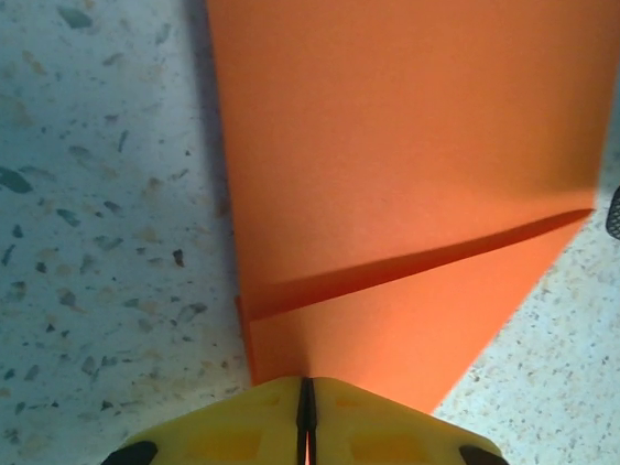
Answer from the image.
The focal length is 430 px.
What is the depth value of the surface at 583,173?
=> Somewhere near 5.4 inches.
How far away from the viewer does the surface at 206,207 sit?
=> Maybe 3.2 inches.
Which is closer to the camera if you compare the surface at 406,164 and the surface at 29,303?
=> The surface at 29,303 is closer.
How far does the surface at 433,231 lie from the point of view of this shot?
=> Its depth is about 4.2 inches.
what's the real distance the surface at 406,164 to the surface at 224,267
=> They're about 1.8 inches apart.
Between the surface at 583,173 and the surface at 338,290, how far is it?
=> About 3.8 inches, straight-line.
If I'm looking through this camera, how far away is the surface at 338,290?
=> It's about 3.8 inches away.
